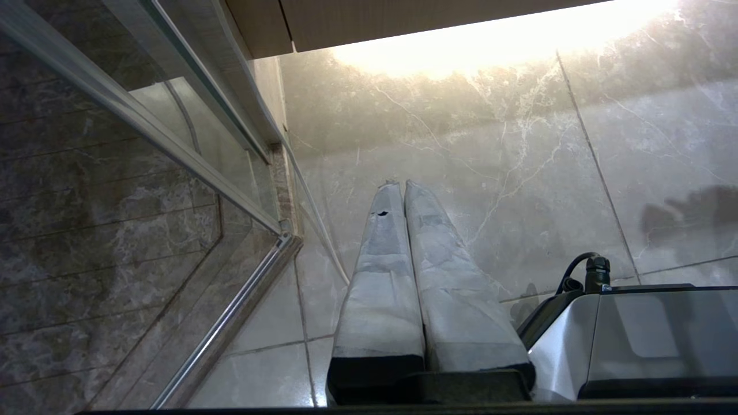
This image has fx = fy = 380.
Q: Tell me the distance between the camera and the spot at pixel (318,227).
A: 658 millimeters.
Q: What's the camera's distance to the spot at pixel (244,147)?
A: 525 millimeters.
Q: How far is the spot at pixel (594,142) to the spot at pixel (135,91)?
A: 736 millimeters.
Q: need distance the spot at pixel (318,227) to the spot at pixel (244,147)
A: 197 millimeters.
